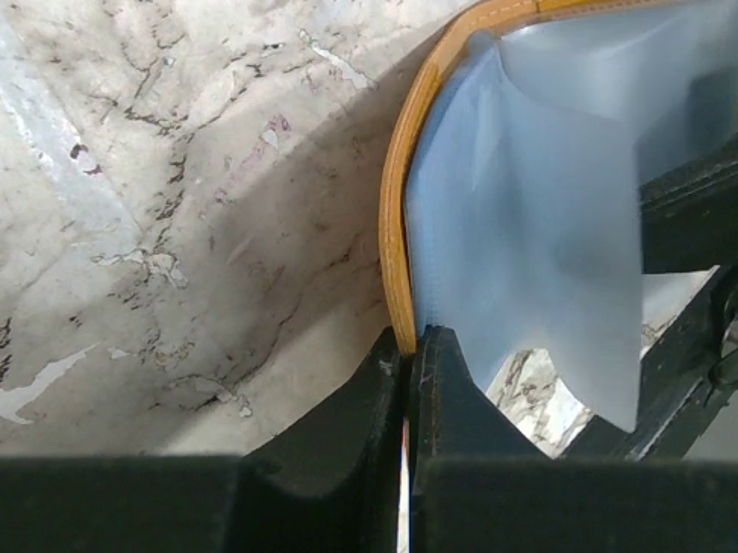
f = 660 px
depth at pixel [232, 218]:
14 centimeters
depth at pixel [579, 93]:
14 centimeters
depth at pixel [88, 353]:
13 centimeters
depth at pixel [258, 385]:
16 centimeters
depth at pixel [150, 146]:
12 centimeters
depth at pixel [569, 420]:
27 centimeters
